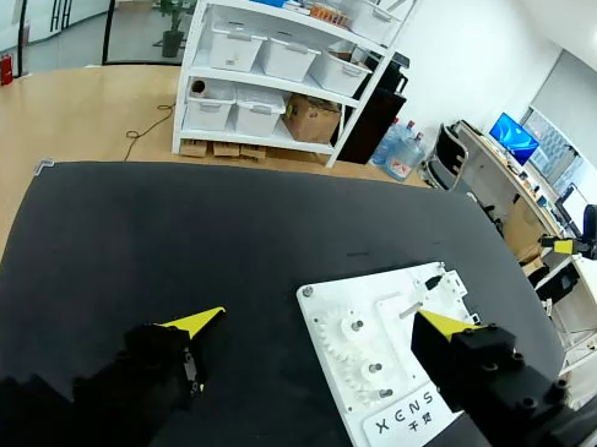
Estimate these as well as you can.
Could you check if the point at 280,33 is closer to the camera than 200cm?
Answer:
Yes.
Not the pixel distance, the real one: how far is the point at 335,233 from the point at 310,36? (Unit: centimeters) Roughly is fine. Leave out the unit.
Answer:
168
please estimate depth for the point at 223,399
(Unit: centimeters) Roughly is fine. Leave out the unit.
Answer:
19
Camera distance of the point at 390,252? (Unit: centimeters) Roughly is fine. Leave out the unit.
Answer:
41
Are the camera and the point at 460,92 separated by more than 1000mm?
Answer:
Yes.
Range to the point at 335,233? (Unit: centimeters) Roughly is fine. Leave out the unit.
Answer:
39
